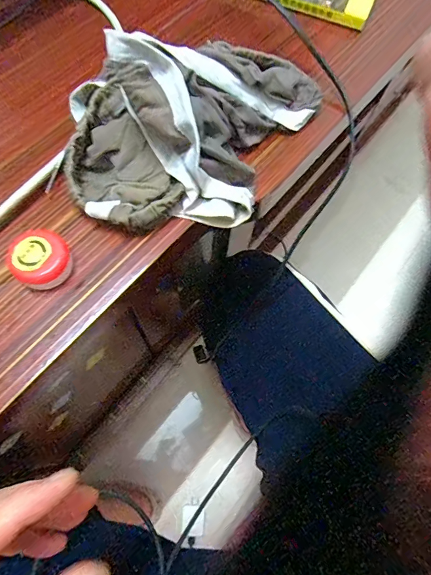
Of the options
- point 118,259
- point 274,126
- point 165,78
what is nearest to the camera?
point 165,78

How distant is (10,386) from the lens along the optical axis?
0.830ft

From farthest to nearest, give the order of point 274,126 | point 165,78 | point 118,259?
point 274,126, point 118,259, point 165,78

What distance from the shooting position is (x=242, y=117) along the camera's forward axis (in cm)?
30.9

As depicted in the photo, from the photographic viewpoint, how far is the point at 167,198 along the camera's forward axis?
28.5 centimetres

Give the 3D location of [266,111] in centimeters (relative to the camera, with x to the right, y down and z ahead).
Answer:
(4.3, -15.0, 32.4)

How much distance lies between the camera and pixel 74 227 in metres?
0.294

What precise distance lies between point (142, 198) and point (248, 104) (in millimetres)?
120

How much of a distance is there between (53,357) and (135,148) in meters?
0.168

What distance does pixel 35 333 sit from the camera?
0.865 ft

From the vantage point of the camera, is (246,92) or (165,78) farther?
(246,92)

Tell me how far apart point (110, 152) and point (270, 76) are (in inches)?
5.64

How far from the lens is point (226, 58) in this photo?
29.3 cm

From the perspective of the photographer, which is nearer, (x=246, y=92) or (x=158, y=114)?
(x=158, y=114)

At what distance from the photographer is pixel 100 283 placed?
286 millimetres

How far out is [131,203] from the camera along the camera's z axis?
29.0 centimetres

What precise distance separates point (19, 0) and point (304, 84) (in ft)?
0.954

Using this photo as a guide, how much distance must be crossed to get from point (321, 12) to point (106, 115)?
26.9cm

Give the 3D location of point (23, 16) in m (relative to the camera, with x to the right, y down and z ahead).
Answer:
(-0.191, -0.269, 0.378)

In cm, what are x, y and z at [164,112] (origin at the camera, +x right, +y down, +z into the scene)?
(-3.6, -12.4, 26.8)

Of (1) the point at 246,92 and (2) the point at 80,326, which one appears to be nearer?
(2) the point at 80,326

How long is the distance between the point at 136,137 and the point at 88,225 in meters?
0.078

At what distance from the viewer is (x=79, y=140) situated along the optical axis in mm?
294
